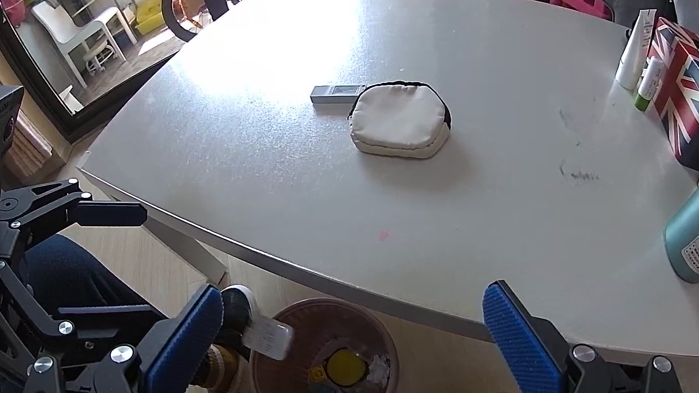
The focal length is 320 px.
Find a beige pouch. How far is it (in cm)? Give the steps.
Position in the image: (396, 118)
Edges: (350, 114), (450, 123)
Apparent size = √((450 - 350)² + (123 - 114)²) = 100 px
True size ≈ 8.6 cm
Distance from the camera = focal length × true size / apparent size = 320 × 8.6 / 100 = 27.5 cm
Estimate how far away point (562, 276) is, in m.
0.18
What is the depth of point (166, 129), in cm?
36.0
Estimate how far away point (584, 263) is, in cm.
18.1
